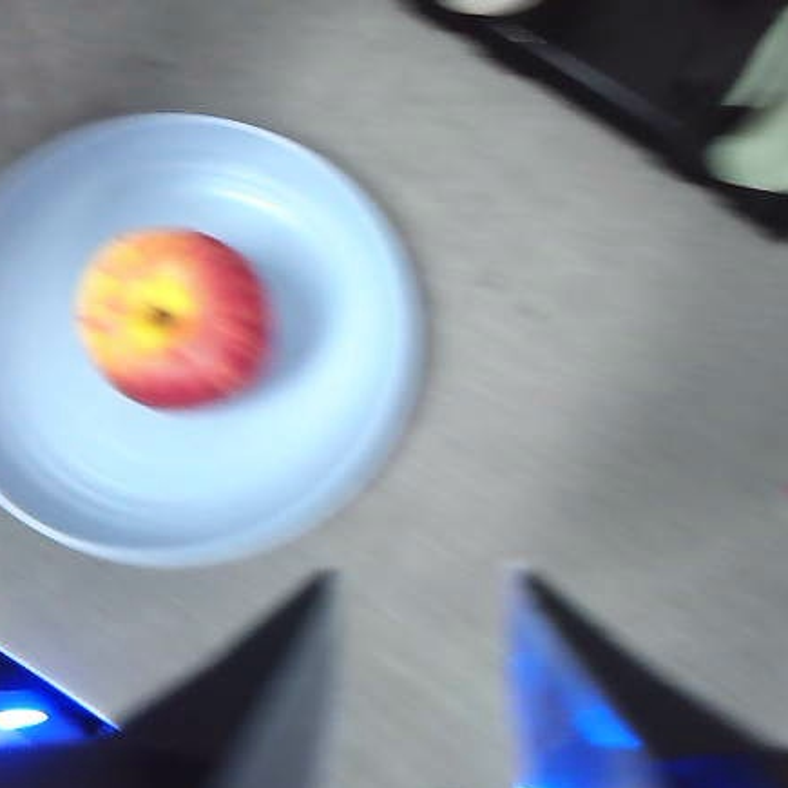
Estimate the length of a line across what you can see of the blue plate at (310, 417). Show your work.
True size ~ 20.7 cm
Opposite edges: (171, 115), (171, 564)
Apparent size = 564 - 115 = 449 px
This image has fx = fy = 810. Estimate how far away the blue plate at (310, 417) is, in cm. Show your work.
Depth = focal length * true size / apparent size = 810 * 20.7 / 449 = 37.3 cm
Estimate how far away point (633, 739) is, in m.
0.081
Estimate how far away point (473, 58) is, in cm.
41.7
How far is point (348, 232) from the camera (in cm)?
38.3
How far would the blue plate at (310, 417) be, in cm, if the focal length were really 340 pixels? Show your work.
Depth = focal length * true size / apparent size = 340 * 20.7 / 449 = 15.7 cm
